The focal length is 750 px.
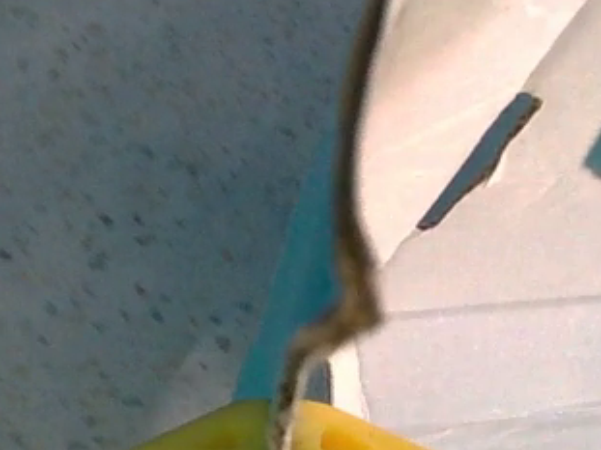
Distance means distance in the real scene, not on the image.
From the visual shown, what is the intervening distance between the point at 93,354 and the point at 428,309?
7.6 centimetres

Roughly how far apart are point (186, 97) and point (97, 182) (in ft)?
0.10

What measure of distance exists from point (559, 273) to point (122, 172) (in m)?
0.11

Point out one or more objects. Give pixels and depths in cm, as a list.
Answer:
- thin cardboard (578, 346): 18.1 cm

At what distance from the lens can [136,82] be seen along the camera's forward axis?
188 millimetres

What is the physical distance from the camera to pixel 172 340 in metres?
0.17

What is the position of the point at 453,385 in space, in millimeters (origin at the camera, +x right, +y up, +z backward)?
(34, -35, -172)

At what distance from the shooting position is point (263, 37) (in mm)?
199

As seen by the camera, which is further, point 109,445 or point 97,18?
point 97,18

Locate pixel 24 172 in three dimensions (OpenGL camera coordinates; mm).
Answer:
(-66, 12, -176)

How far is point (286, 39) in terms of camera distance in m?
0.20

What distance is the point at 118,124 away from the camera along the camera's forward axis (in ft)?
0.60

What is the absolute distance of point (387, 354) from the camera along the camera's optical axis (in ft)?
0.56

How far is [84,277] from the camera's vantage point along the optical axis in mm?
172

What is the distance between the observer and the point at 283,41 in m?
0.20

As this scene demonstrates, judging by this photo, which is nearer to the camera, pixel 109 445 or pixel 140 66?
pixel 109 445

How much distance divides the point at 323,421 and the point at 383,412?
86mm
